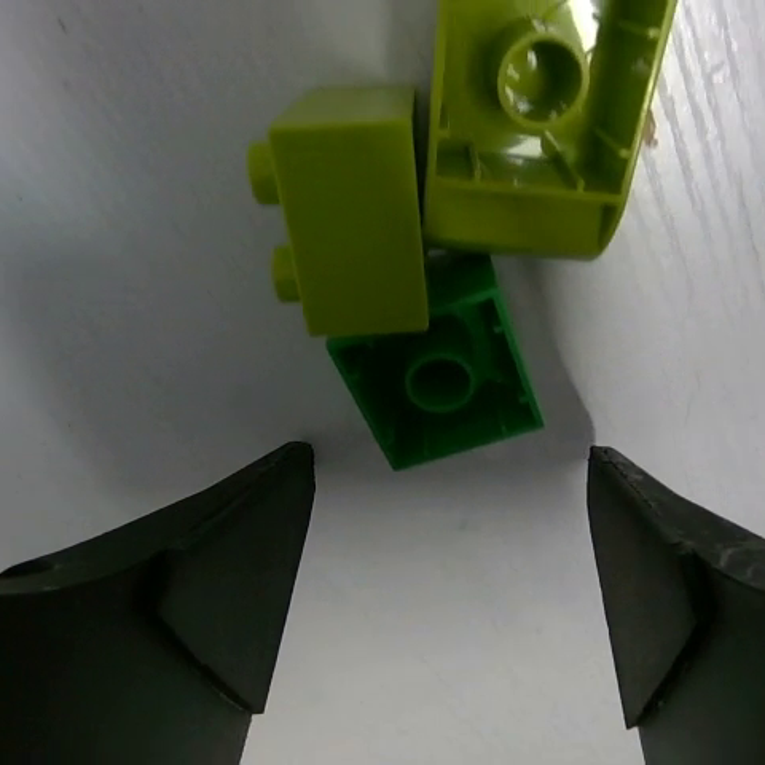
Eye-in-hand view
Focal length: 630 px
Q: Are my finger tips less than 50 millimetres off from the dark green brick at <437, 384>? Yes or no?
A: Yes.
